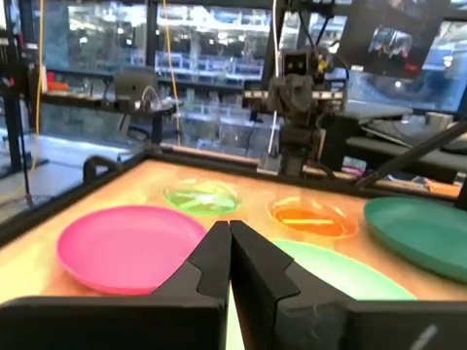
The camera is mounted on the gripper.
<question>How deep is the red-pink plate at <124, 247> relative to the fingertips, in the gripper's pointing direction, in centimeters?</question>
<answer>Still 27.8 centimeters.</answer>
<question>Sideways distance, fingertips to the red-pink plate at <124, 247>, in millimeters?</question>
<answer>Just about 112 millimeters left.</answer>
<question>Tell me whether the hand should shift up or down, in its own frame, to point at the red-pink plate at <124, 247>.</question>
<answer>Move down.</answer>
